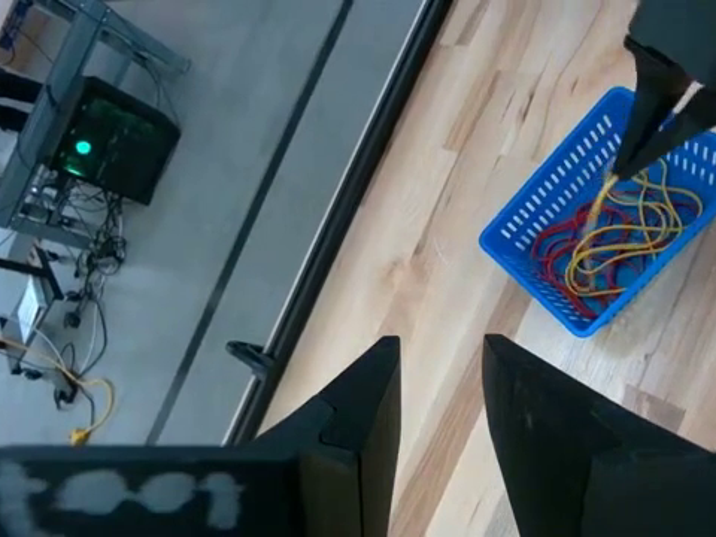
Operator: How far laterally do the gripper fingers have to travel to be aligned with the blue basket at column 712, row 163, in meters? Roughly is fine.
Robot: right 0.20 meters
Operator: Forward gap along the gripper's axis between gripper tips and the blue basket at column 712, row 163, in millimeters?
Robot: approx. 229 millimeters
